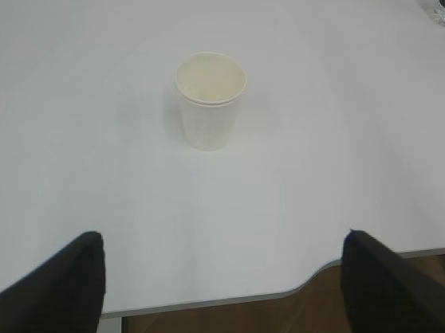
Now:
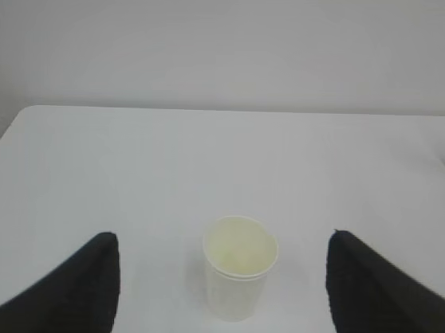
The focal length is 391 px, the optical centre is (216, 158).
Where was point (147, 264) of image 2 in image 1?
[127, 108]
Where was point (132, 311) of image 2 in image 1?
[116, 147]
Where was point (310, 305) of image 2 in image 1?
[279, 135]
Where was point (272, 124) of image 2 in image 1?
out of view
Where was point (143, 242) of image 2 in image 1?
[121, 89]
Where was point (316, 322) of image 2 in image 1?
[283, 147]
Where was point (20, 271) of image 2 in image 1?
[4, 118]
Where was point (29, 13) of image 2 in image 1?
out of view
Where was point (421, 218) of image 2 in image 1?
[389, 57]
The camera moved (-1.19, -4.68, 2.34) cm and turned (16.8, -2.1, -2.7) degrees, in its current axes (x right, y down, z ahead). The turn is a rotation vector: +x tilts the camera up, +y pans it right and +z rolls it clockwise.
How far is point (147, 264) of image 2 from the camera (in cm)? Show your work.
Match in image 1: (127, 108)
Lens distortion: small
With the camera's turn undone = (127, 108) rotated by (-16.8, 2.1, 2.7) degrees = (141, 220)
Parallax in y = 220 - 264 = -44 px
Pixels from centre = 220 - 158 = 62 px
Depth = (focal length · move down - pixels from centre · move ahead) / parallax = (391 · (-4.68) - 62 · 2.34) / (-44) = (-1829.88 - 145.08) / (-44) = -1974.96 / (-44) = 44.9 cm
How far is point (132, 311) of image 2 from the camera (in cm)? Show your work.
Match in image 1: (116, 147)
Lens distortion: small
With the camera's turn undone = (116, 147) rotated by (-16.8, 2.1, 2.7) degrees = (126, 259)
Parallax in y = 259 - 311 = -52 px
Pixels from centre = 259 - 158 = 101 px
Depth = (focal length · move down - pixels from centre · move ahead) / parallax = (391 · (-4.68) - 101 · 2.34) / (-52) = (-1829.88 - 236.34) / (-52) = -2066.22 / (-52) = 39.7 cm
